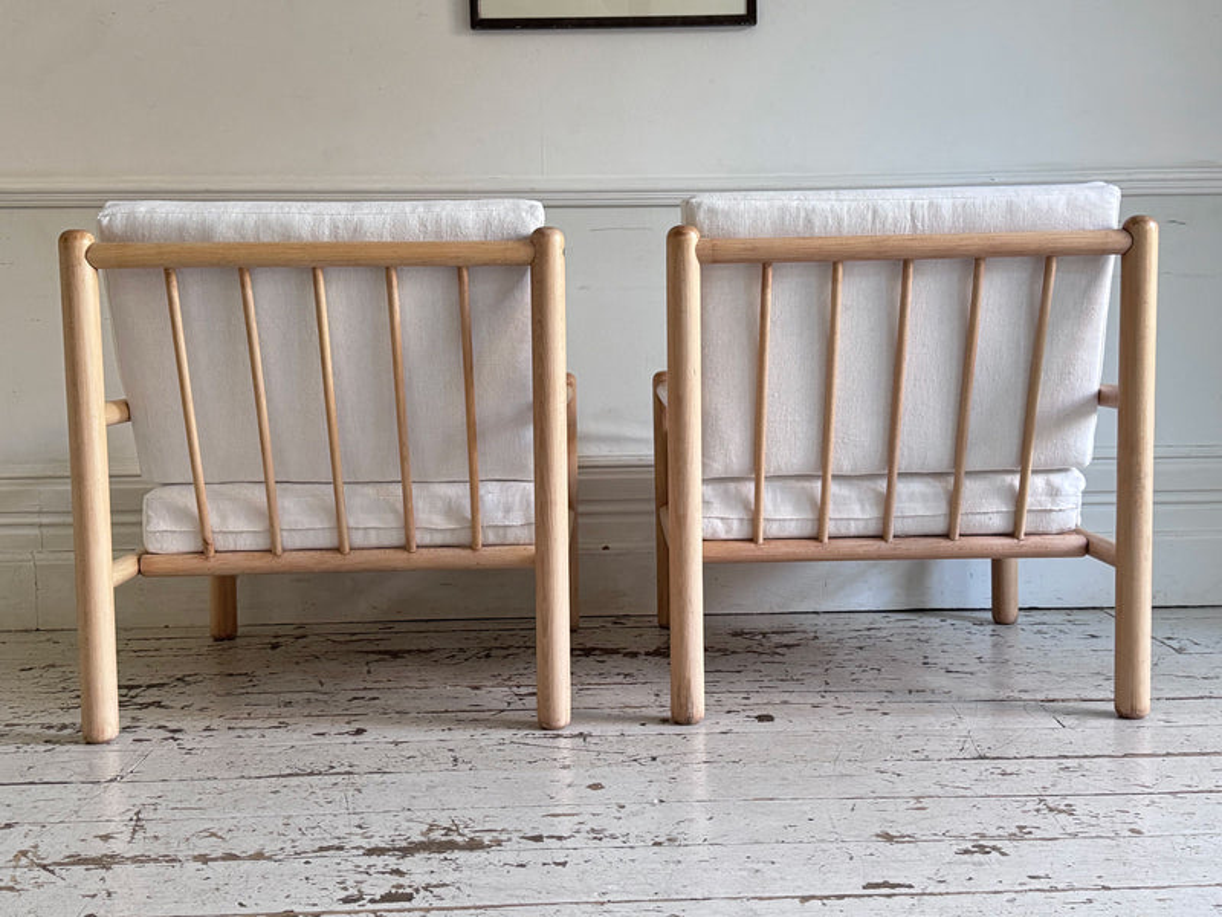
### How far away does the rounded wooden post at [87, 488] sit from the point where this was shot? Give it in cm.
244.4 cm.

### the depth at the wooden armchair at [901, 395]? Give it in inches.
97.5 in.

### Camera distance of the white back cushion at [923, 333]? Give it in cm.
247.6 cm.

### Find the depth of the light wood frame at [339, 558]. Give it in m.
2.532 m.

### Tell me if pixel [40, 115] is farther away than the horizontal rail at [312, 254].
Yes.

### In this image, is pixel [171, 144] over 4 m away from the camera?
No.

